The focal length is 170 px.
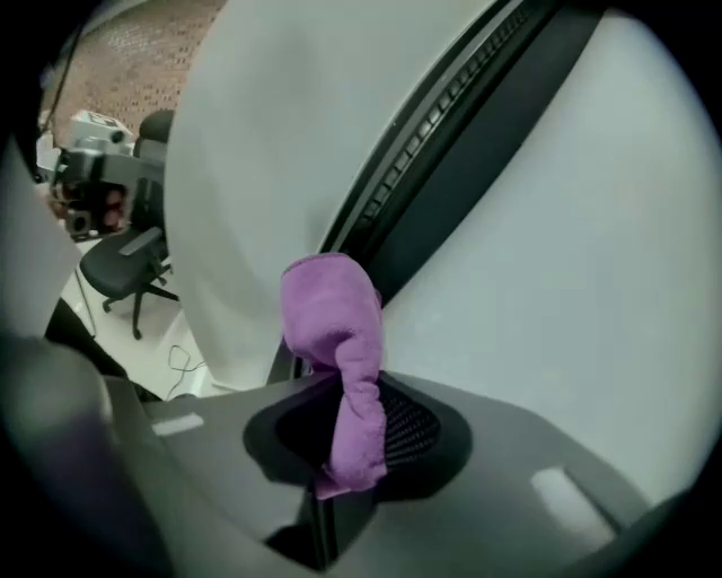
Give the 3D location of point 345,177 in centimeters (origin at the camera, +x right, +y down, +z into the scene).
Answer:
(-2.2, -14.3, 20.1)

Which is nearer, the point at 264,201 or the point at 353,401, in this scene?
the point at 353,401

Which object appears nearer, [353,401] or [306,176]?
[353,401]

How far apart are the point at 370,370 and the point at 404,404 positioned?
0.090ft

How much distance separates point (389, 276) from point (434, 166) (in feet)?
0.371

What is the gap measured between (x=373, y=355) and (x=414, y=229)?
117 mm

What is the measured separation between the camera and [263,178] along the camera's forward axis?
189 millimetres

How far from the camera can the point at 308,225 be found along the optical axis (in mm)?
236

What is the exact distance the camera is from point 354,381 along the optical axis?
92 mm

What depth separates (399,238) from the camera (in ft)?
0.516

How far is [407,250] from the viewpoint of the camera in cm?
16.4

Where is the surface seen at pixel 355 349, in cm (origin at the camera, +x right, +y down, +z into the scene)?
(-0.4, 3.6, 9.5)

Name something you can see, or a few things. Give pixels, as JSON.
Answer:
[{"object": "purple cloth", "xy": [335, 340]}]

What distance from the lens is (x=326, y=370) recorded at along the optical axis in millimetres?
101

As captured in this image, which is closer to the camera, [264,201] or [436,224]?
[436,224]

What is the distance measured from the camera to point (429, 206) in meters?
0.139

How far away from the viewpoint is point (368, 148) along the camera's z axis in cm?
18.0

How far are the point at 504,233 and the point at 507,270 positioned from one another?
3.0 cm
